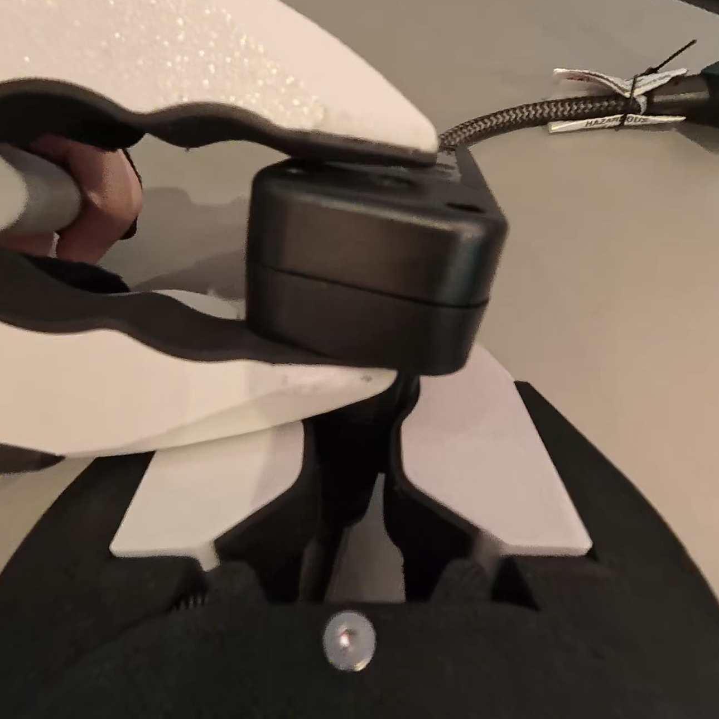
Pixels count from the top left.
Given point (710, 268) and point (419, 365), the farther one from the lens is point (710, 268).
Measured from the camera, the closer of point (303, 123) and point (229, 163) is point (303, 123).
From the viewpoint of this photo, point (239, 496) is 7.2 cm away.
The range from the camera to point (245, 88) is 5.7 cm.
The range from the camera to point (266, 412) is 7.4 cm.
